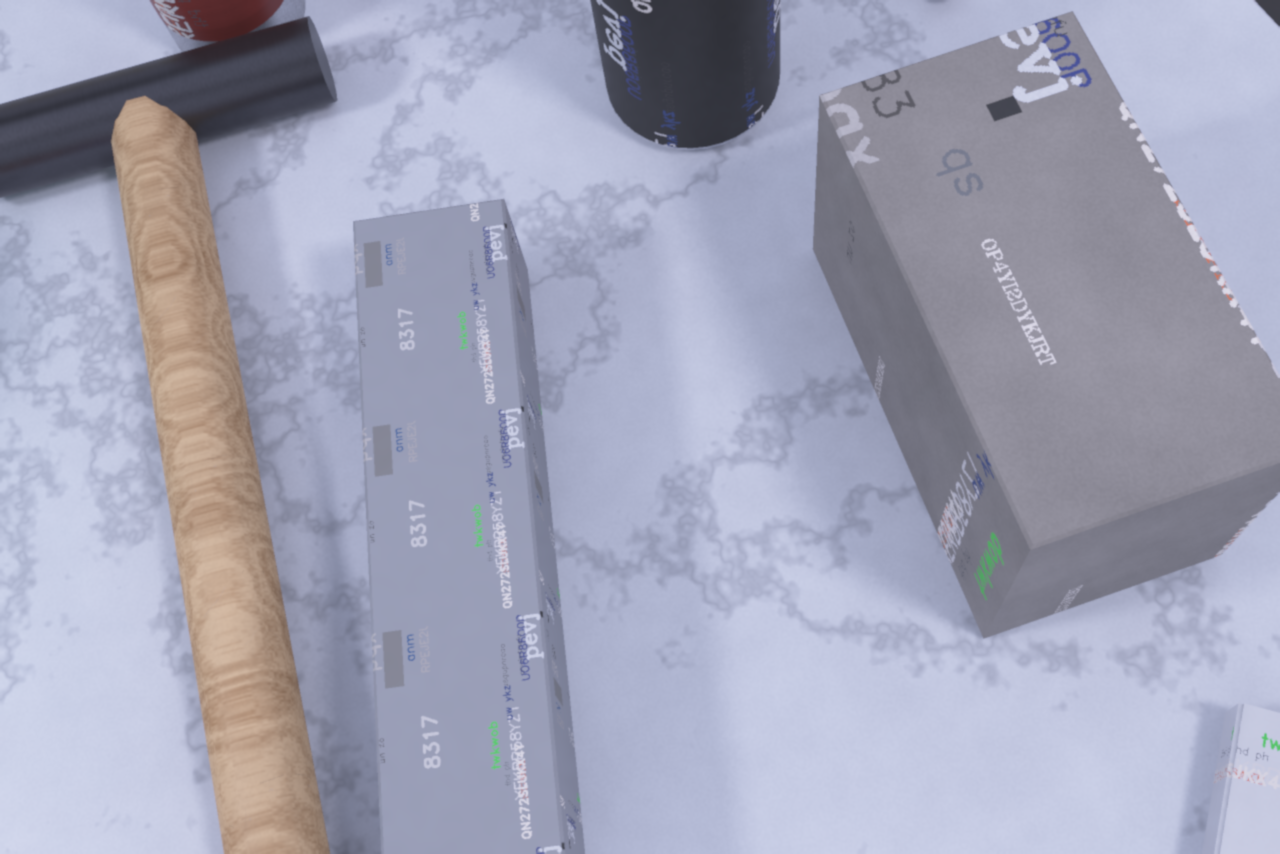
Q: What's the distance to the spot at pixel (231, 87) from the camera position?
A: About 17.0 inches
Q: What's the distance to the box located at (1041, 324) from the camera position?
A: About 12.7 inches
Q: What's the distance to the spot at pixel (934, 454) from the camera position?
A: About 14.1 inches
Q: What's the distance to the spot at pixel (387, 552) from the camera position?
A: About 13.9 inches
